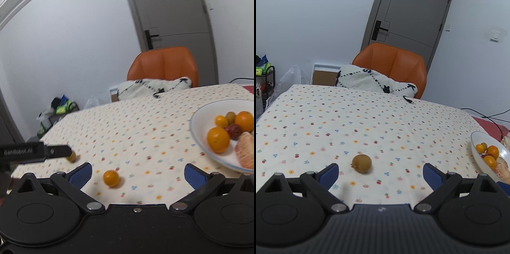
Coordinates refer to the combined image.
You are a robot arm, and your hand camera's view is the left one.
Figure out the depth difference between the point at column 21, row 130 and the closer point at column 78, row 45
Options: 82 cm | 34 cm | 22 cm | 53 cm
82 cm
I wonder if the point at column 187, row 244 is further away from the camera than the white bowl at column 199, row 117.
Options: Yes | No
No
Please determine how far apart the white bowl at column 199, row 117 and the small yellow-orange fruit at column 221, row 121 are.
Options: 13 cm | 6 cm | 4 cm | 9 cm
4 cm
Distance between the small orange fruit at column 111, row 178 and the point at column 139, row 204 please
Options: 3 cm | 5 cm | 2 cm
5 cm
